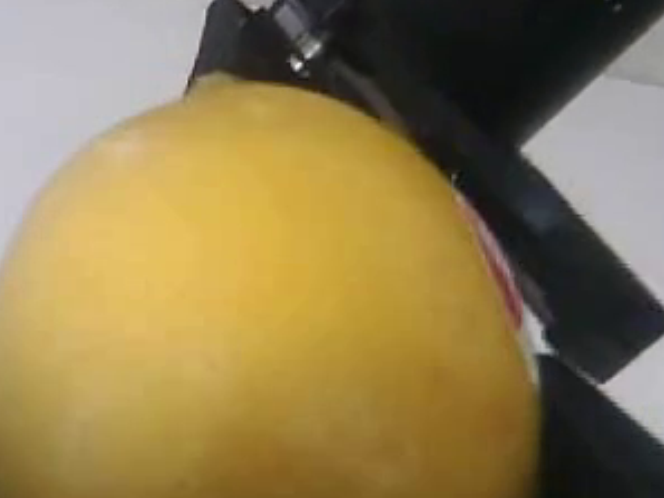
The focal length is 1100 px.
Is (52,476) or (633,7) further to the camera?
(633,7)

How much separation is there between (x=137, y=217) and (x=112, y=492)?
0.074ft

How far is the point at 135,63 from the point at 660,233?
327 millimetres

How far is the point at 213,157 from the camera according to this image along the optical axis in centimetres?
9.8

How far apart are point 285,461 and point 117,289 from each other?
20mm

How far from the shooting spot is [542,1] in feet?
0.773

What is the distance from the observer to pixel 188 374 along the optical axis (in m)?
0.088

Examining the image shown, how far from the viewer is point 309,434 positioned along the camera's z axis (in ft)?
0.288

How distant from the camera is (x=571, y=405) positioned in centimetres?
10.6

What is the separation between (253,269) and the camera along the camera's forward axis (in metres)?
0.091

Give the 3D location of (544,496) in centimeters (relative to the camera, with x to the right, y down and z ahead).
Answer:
(1.9, 2.2, 10.6)

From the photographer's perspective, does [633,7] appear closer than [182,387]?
No

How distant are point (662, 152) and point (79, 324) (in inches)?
24.62

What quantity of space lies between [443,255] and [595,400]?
21 mm

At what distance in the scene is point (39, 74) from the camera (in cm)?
67.4

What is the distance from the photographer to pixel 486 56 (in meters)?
0.240

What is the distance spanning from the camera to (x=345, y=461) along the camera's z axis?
0.088m

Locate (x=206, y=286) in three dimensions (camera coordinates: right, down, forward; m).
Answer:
(-0.010, 0.003, 0.090)

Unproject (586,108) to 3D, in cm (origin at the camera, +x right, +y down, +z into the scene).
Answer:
(16.0, -8.9, 70.6)

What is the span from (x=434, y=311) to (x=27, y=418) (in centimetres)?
3.5
